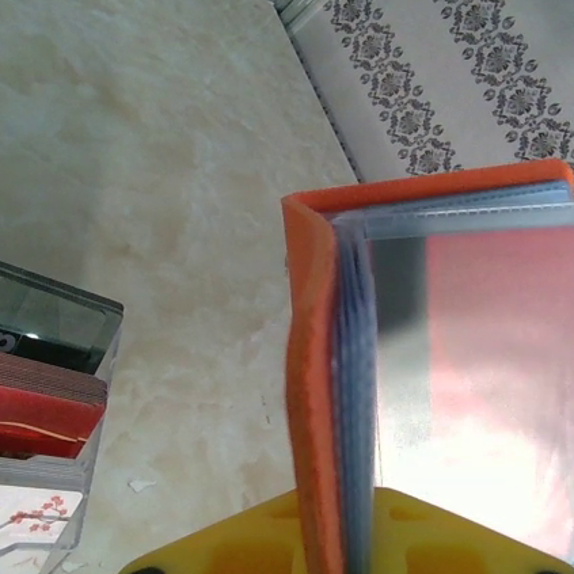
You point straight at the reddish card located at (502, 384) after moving 32 mm right and 11 mm up.
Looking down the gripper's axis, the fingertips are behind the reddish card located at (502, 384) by 24 mm.
